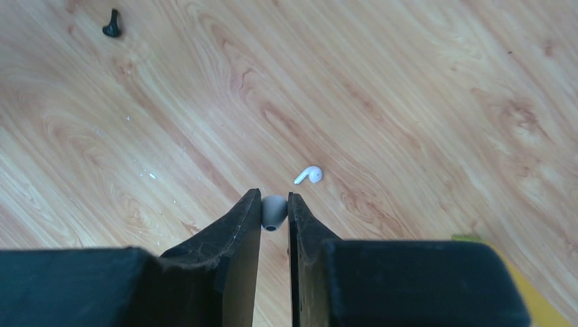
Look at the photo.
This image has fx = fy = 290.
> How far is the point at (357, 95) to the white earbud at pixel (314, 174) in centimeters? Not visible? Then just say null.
About 9.7 centimetres.
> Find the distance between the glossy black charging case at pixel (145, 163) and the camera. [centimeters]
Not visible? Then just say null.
null
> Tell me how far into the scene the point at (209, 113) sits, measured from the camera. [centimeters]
Close to 32.3 centimetres.
